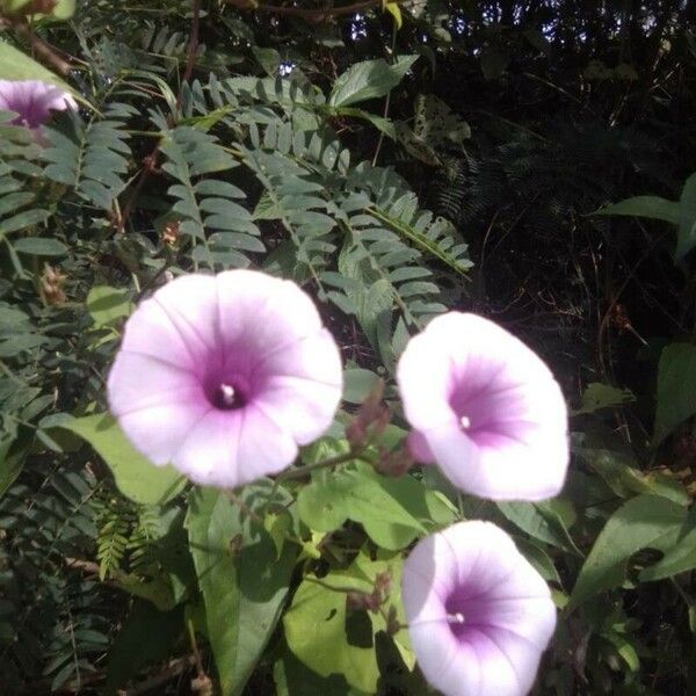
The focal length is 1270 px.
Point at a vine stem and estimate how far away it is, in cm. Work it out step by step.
Position in the image: (320, 465)
Edges: (275, 479), (362, 455)
Span in the image = √((362 − 275)² + (479 − 455)²) = 90 px
True span ≈ 2.8 cm
Depth = focal length × true span / span in the image = 1270 × 2.8 / 90 = 39.5 cm
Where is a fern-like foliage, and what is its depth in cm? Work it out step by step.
Position in the image: (208, 200)
Edges: (178, 127), (236, 266)
Span in the image = √((236 − 178)² + (266 − 127)²) = 151 px
True span ≈ 5.5 cm
Depth = focal length × true span / span in the image = 1270 × 5.5 / 151 = 46.3 cm
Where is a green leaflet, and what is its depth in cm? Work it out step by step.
Position in the image: (237, 581)
Edges: (223, 493), (239, 693)
Span in the image = √((239 − 223)² + (693 − 493)²) = 201 px
True span ≈ 6.7 cm
Depth = focal length × true span / span in the image = 1270 × 6.7 / 201 = 42.3 cm
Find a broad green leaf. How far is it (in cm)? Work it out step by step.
Position in the image: (369, 505)
Edges: (298, 495), (439, 512)
Span in the image = √((439 − 298)² + (512 − 495)²) = 142 px
True span ≈ 4.7 cm
Depth = focal length × true span / span in the image = 1270 × 4.7 / 142 = 42.0 cm
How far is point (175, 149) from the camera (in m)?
0.473
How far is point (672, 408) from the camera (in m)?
0.562
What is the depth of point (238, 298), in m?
0.371
